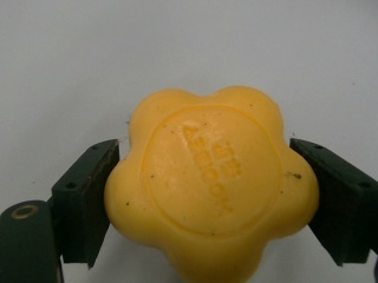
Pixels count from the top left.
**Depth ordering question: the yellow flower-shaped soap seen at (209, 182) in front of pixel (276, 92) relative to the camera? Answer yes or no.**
Yes

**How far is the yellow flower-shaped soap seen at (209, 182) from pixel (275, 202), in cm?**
1.8 cm

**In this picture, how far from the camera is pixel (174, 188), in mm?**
65 mm

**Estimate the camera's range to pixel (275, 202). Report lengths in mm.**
67 mm

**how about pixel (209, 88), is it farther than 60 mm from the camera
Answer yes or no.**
Yes

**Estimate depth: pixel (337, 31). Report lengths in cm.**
15.2 cm

